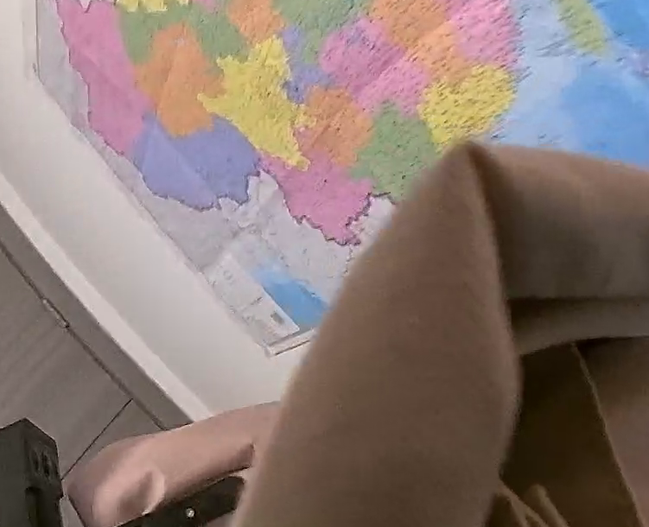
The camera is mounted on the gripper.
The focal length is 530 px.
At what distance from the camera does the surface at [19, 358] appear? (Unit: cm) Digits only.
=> 128.0
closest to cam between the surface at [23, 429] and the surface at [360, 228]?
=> surface at [23, 429]
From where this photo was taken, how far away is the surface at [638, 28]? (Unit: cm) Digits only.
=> 21.7
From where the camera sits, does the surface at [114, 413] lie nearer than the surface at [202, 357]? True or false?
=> false
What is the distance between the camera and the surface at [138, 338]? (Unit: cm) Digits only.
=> 143.0
